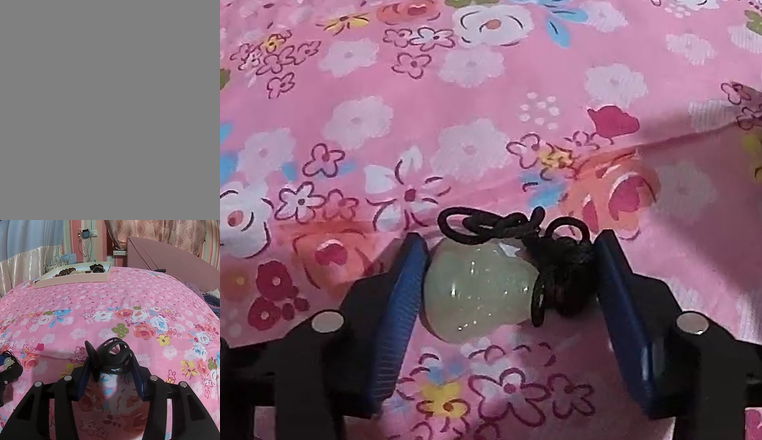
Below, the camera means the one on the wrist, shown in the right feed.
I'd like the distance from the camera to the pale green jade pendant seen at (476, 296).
12 centimetres

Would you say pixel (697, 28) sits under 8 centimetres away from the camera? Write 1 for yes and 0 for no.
0

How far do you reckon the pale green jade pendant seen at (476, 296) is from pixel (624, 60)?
12 centimetres

